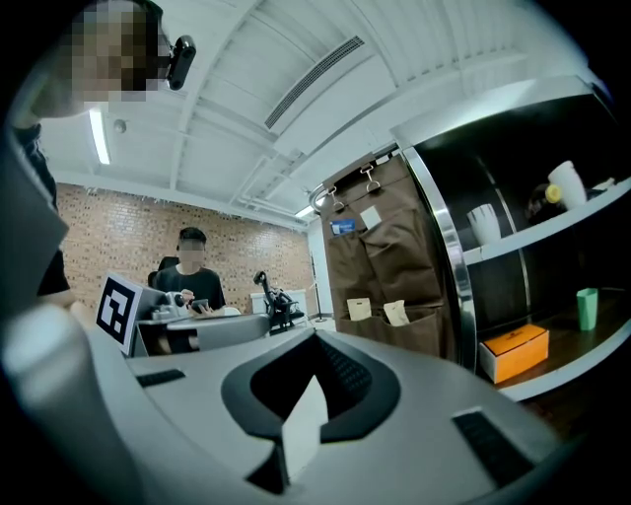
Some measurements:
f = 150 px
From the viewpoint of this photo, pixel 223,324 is 12.1 cm away.
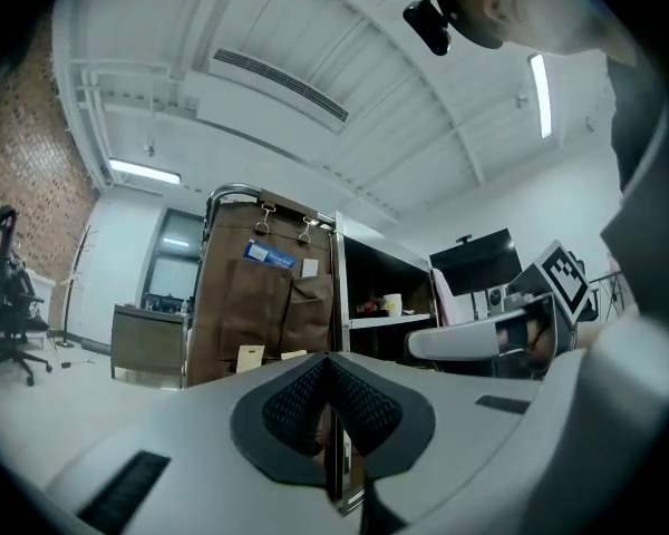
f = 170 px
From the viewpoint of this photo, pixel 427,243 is 316.2 cm away.
